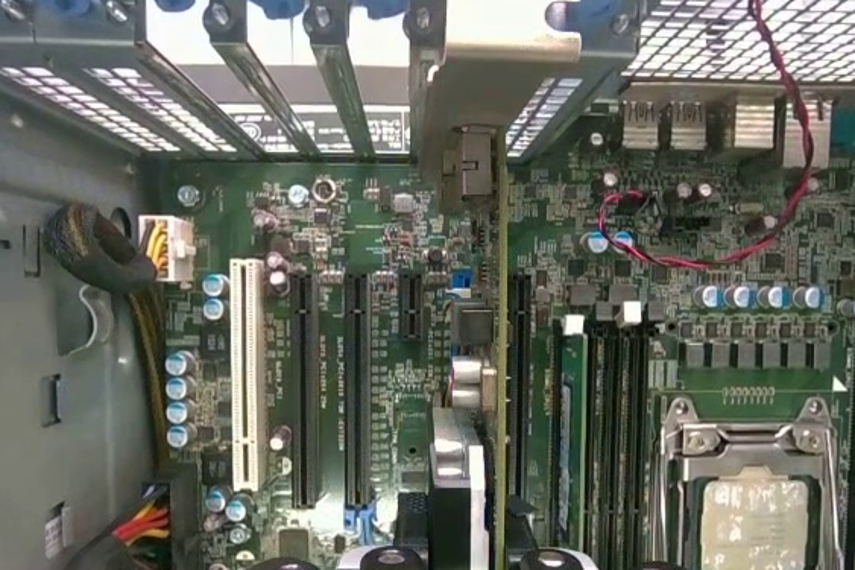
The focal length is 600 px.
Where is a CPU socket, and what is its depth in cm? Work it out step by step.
Position in the image: (754, 523)
Endpoints: (655, 510), (837, 512)
Size in pixels = sqrt((837 - 655)^2 + (512 - 510)^2) = 182 px
Actual size ≈ 7.5 cm
Depth = focal length * actual size / size in pixels = 600 * 7.5 / 182 = 24.7 cm
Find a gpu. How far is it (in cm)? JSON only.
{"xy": [460, 546], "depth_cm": 12.4}
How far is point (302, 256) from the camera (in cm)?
23.1
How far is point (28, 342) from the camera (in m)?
0.162
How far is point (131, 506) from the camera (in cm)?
21.7
